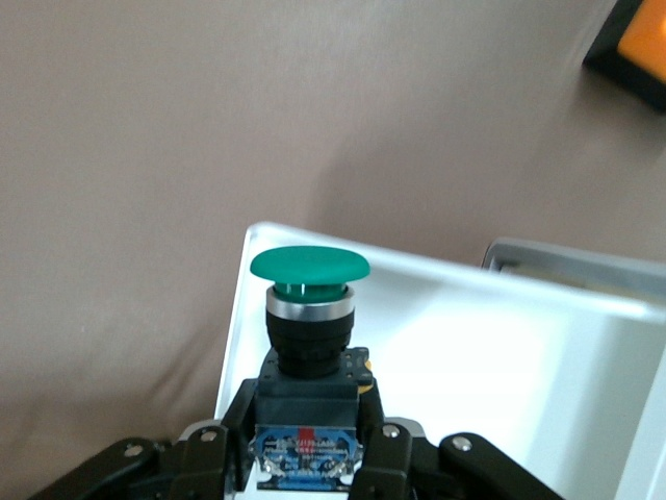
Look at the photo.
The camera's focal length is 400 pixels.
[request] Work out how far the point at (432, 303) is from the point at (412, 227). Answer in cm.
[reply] 5.6
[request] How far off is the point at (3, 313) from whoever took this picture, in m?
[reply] 0.277
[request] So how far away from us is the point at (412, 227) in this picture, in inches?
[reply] 11.4
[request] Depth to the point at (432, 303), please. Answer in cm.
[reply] 28.1
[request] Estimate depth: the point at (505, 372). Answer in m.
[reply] 0.279
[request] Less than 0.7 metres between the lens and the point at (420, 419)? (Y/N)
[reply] Y
